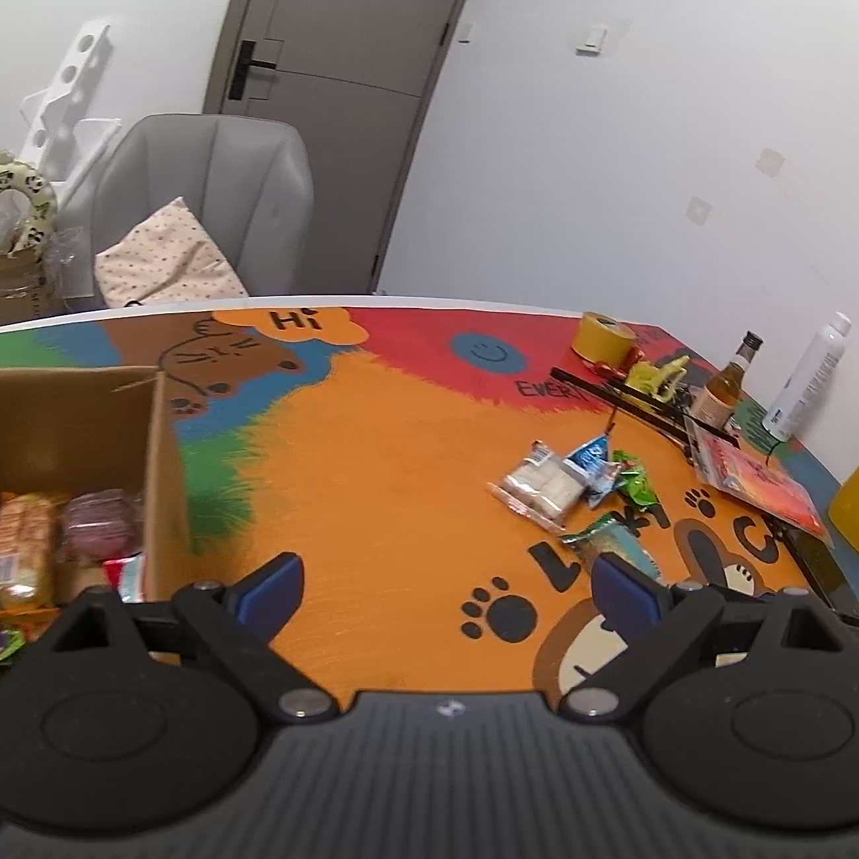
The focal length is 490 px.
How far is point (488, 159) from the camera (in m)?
1.416
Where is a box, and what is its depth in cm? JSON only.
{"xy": [71, 410], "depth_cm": 20.3}
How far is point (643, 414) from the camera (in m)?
0.546
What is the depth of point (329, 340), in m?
0.488
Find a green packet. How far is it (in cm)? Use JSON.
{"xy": [632, 484], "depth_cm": 40.9}
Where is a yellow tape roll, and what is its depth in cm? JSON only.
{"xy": [603, 341], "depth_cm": 62.4}
